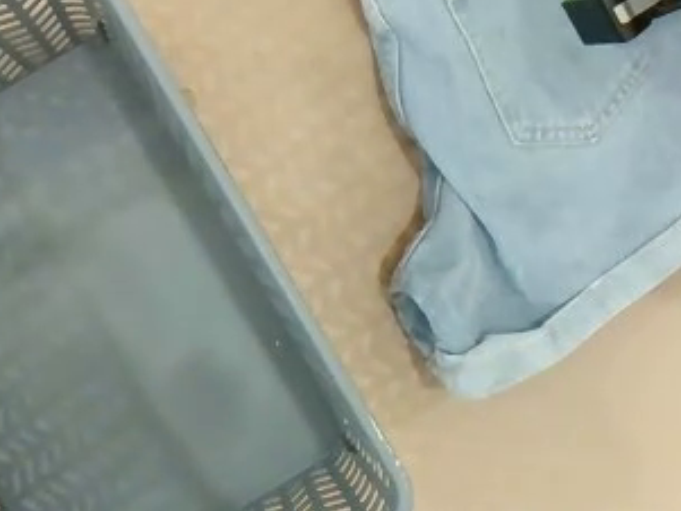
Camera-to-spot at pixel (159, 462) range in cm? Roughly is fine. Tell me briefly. 45 centimetres, roughly.
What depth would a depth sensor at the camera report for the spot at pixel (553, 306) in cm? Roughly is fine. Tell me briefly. 46 centimetres, roughly.
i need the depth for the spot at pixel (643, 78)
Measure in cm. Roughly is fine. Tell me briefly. Somewhere near 48 centimetres.
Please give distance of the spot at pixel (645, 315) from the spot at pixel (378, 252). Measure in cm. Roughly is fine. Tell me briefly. Just about 18 centimetres.
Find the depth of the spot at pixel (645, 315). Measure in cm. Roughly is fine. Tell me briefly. Depth: 50 centimetres.
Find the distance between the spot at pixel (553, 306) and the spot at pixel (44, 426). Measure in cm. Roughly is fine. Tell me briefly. That's roughly 30 centimetres.
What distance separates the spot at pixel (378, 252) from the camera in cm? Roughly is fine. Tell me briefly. Depth: 47 centimetres.
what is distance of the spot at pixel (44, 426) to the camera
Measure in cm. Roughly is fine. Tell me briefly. The camera is 44 centimetres from the spot at pixel (44, 426).
